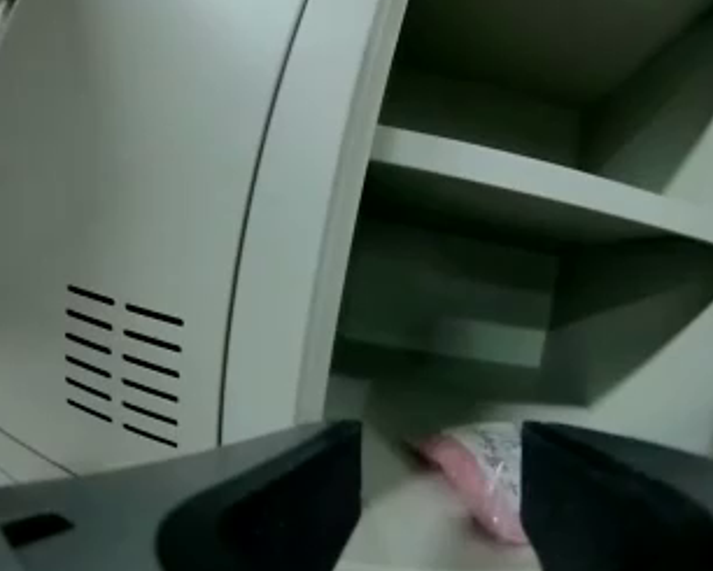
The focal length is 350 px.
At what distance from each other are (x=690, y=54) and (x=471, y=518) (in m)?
0.462

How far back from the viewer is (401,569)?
0.144 metres

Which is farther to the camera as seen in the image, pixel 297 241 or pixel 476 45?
pixel 476 45

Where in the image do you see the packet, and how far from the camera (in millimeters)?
(474, 478), 186 millimeters

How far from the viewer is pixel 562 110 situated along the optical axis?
48.2 centimetres

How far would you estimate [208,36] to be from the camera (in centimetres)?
13.0

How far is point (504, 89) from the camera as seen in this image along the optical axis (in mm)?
487

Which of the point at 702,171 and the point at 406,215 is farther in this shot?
the point at 406,215

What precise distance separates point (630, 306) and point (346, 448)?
1.202 feet

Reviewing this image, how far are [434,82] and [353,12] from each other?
466mm

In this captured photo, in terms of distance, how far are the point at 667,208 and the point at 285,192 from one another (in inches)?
8.67

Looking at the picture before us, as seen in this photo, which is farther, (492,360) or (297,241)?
(492,360)

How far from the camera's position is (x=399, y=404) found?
34.5cm

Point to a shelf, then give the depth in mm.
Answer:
[555,199], 172 mm

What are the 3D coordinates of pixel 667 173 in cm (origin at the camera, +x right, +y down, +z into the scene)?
(31.4, -11.2, 25.9)

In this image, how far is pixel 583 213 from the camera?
0.611ft

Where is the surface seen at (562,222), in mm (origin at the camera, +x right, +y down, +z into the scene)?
(161, -49, 243)

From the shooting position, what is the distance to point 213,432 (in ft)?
0.472

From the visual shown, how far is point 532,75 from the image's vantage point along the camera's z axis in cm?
41.6
